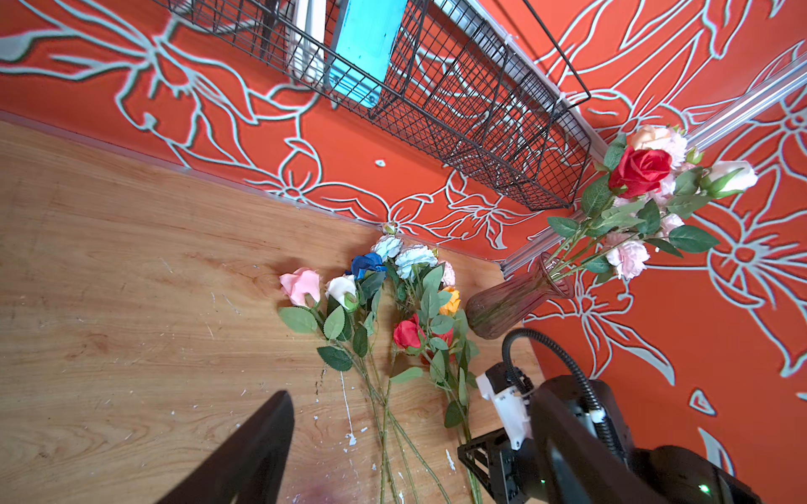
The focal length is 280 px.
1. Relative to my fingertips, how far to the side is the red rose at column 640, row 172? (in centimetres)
26.7 cm right
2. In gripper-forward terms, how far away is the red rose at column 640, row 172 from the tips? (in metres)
0.259 m
